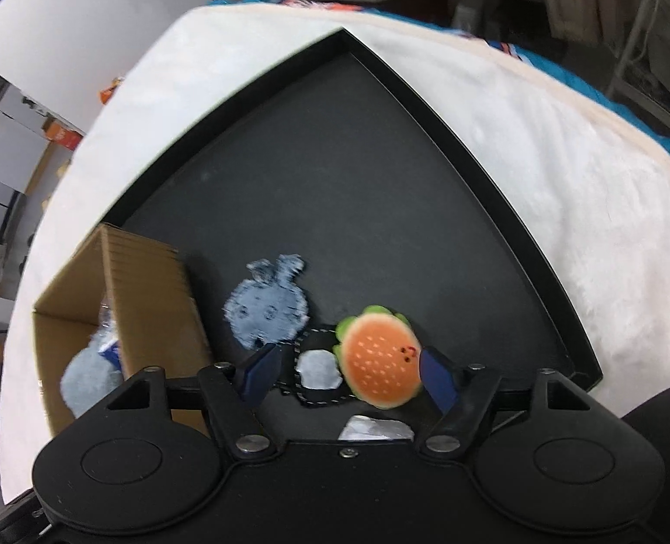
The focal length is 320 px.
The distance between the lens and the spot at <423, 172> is 21 centimetres.
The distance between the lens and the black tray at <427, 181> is 21 centimetres.
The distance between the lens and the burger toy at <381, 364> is 17 centimetres.
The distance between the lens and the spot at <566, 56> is 38 centimetres.
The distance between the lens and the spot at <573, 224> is 16 centimetres.
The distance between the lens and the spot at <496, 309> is 18 centimetres.
